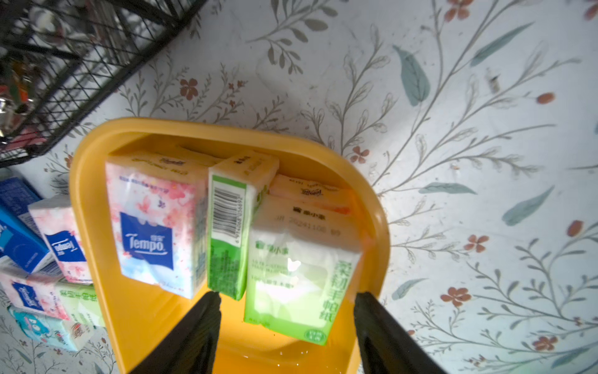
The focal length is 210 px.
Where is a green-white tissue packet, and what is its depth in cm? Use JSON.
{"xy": [304, 239], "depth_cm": 9.9}
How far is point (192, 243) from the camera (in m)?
0.118
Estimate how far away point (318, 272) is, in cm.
10.3
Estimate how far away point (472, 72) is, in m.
0.123
